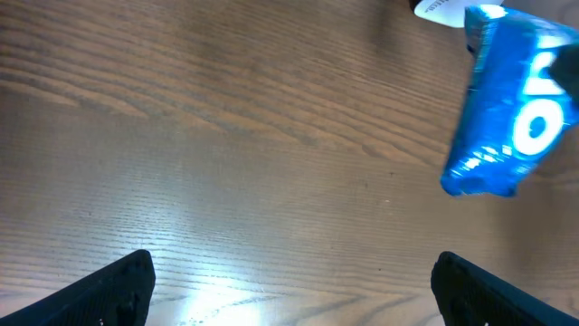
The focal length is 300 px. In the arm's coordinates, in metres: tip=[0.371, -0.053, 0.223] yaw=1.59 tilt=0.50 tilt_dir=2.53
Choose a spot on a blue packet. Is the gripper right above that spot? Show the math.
Blue packet: pixel (519, 110)
Where the gripper would land: (223, 182)
Error right in the picture ≈ 0.136 m
Error up in the picture ≈ 0.060 m
Picture right, in the arm's axes = (cos(yaw), sin(yaw)) = (cos(1.59), sin(1.59)) = (-0.019, 1.000)
Picture up, in the arm's axes = (-sin(yaw), cos(yaw)) = (-1.000, -0.019)
Move = error right × picture right + error up × picture up = 0.136 × (-0.019, 1.000) + 0.060 × (-1.000, -0.019) = (-0.063, 0.135) m
Target = tip + move = (0.371, -0.053) + (-0.063, 0.135) = (0.308, 0.082) m
Length of the move = √((-0.063)² + 0.135²) = 0.149 m
Lined up (within 0.02 m)? 0.149 ≥ 0.02, so no
